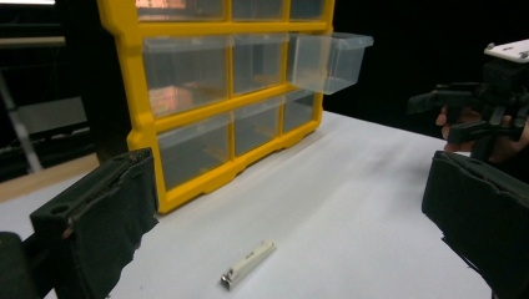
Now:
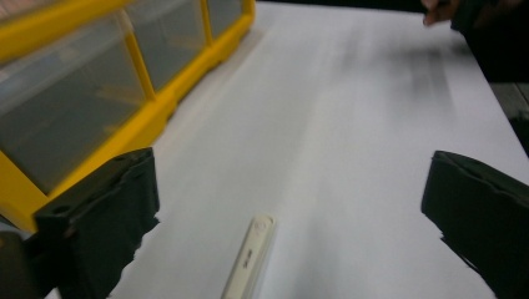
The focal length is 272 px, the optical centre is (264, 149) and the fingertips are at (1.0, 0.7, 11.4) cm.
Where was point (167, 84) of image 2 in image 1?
[244, 153]
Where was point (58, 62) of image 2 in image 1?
[195, 130]
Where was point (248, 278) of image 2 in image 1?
[245, 263]
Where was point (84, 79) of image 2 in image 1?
[200, 140]
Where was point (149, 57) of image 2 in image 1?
[239, 136]
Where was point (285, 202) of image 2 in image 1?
[287, 239]
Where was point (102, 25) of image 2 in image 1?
[220, 116]
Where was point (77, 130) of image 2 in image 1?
[188, 165]
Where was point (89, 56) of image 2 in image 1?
[208, 130]
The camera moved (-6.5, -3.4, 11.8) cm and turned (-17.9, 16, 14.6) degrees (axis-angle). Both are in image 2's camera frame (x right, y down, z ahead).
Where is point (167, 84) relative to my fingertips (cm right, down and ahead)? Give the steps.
Match in image 1: (244, 153)
Lens distortion: small, but the shift is too small to rely on once the turn is undone
Depth ≈ 27.2 cm
Right of the camera = (x - centre x) · depth / focal length = (167 - 264) · 27.2 / 272 = -9.7 cm
Down from the camera = (y - centre y) · depth / focal length = (84 - 149) · 27.2 / 272 = -6.5 cm
From the fingertips = (right, down, depth) - fingertips = (-9.7, -6.5, 27.2) - (1.0, 0.7, 11.4) = (-10.7, -7.2, 15.8) cm
Would closing now pinch that exact spot? no
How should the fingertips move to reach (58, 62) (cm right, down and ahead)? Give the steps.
Match in image 1: (195, 130)
Lens distortion: small, but the shift is too small to rely on once the turn is undone
Depth ≈ 15.5 cm
Right of the camera ≈ -11.9 cm
Down from the camera ≈ -5.0 cm
From the fingertips = (right, down, depth) - fingertips = (-11.9, -5.0, 15.5) - (1.0, 0.7, 11.4) = (-12.9, -5.7, 4.1) cm
Would closing now pinch that exact spot? no
